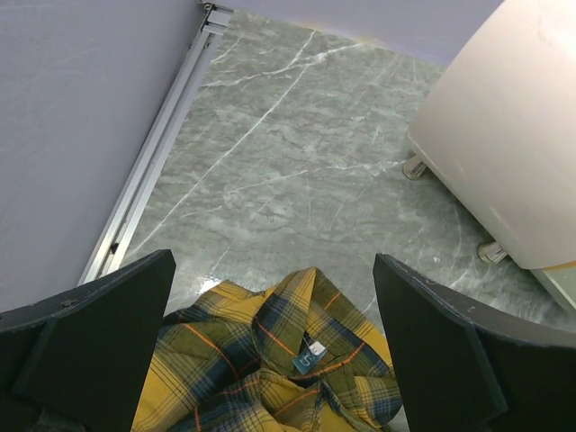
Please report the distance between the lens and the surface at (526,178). 9.9 inches
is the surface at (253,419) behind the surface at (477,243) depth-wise No
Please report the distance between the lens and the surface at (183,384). 10.9 inches
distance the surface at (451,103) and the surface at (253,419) 10.4 inches
